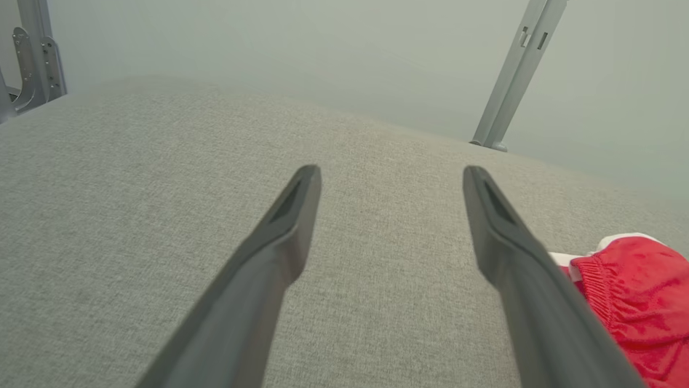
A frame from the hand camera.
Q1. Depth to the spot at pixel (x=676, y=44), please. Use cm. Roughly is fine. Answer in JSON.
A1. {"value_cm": 55}

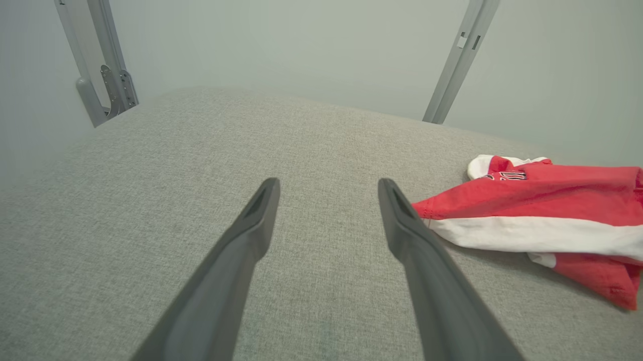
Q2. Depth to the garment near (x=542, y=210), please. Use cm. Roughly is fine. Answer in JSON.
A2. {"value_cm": 19}

